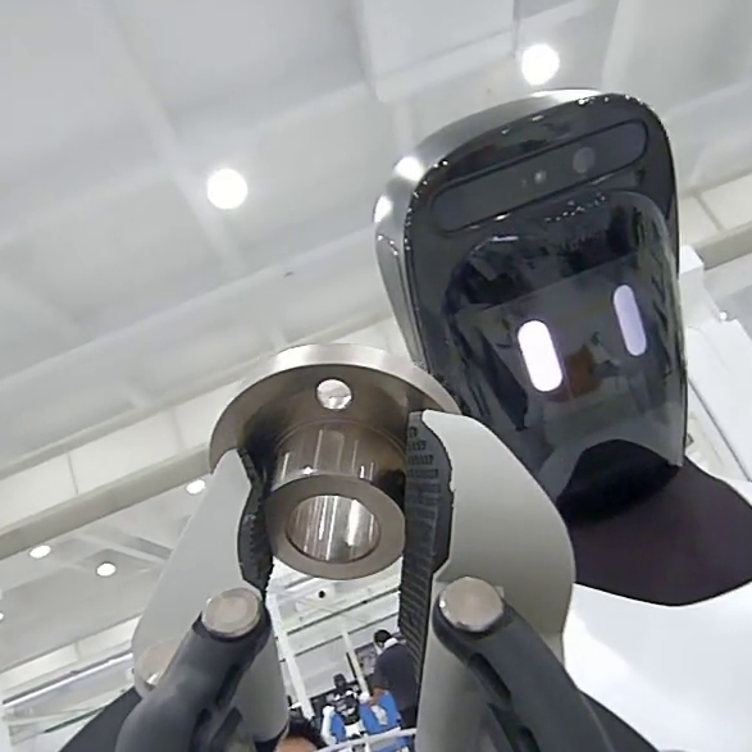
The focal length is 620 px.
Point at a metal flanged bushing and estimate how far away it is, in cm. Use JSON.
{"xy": [322, 419], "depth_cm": 13.0}
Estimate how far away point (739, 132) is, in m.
4.496
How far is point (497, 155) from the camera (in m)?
0.284
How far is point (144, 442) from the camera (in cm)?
494.9
